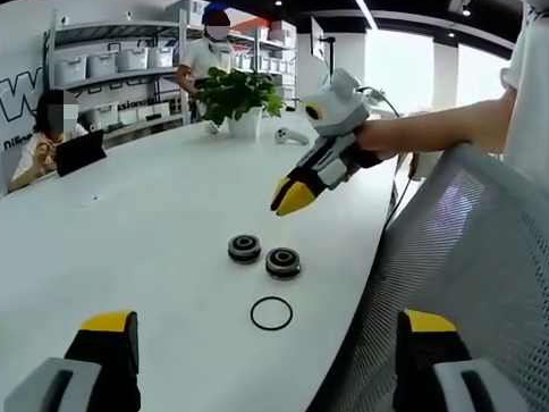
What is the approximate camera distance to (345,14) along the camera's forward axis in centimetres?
386.0

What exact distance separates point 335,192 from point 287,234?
18.6cm

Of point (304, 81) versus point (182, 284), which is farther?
point (304, 81)

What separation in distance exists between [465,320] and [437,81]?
600.3 cm

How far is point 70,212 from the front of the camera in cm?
40.6

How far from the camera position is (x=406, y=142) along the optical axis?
28.7 cm

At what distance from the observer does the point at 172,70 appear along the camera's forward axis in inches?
83.26

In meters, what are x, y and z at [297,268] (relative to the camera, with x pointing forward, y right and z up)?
(0.280, 0.028, -0.075)

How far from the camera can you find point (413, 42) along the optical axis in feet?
12.663

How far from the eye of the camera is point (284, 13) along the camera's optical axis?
12.813 feet

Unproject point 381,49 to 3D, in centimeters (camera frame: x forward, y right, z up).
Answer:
(427.5, 247.7, 362.8)

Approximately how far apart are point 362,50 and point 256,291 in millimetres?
6028

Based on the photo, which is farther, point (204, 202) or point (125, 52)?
point (125, 52)

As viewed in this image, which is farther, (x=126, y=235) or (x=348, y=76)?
(x=126, y=235)

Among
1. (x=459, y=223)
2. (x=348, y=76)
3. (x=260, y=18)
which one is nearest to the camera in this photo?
(x=459, y=223)

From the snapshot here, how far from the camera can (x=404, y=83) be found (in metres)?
4.348

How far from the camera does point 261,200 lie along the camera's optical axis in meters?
0.460

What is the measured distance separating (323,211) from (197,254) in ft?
0.751

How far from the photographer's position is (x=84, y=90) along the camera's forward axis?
1712 millimetres

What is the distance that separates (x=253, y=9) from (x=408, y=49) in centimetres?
353.2

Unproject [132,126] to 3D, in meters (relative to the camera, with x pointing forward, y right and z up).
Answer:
(1.979, -1.410, 0.785)

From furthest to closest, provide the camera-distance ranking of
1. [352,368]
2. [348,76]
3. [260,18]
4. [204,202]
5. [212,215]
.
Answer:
[260,18] → [204,202] → [212,215] → [348,76] → [352,368]

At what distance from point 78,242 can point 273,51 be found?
5.029 m
